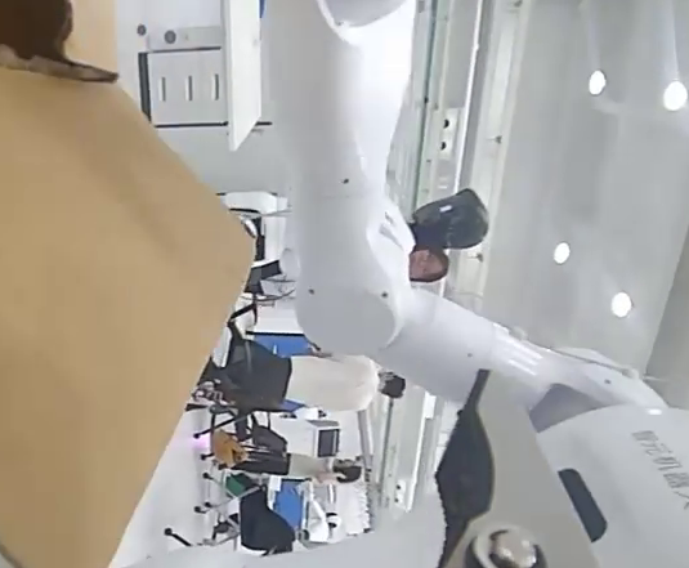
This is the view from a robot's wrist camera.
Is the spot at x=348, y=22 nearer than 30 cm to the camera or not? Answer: No.
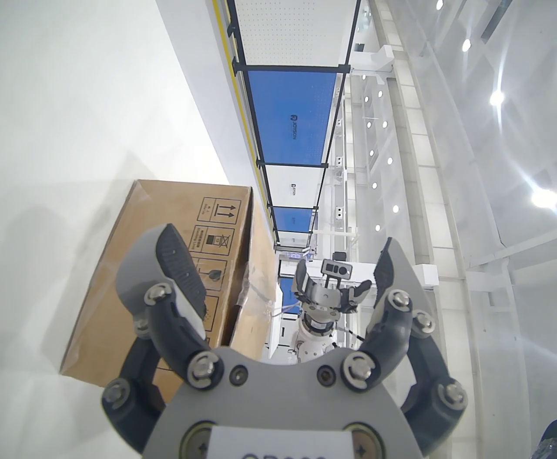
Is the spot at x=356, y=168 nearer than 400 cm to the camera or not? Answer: No.
